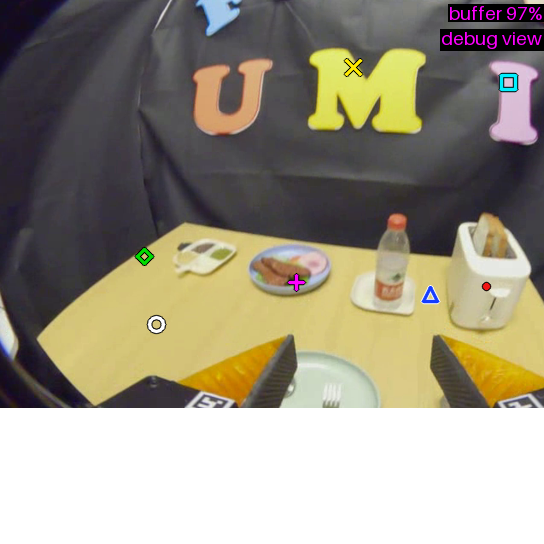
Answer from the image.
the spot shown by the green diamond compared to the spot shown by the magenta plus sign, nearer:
spot shown by the magenta plus sign
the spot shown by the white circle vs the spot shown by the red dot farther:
spot shown by the white circle
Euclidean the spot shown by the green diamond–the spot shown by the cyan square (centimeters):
130.3
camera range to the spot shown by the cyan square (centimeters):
51.0
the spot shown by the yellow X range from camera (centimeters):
72.9
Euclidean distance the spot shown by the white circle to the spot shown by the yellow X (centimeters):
94.4
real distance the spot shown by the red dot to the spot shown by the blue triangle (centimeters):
19.0
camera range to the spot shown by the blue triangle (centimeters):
50.2
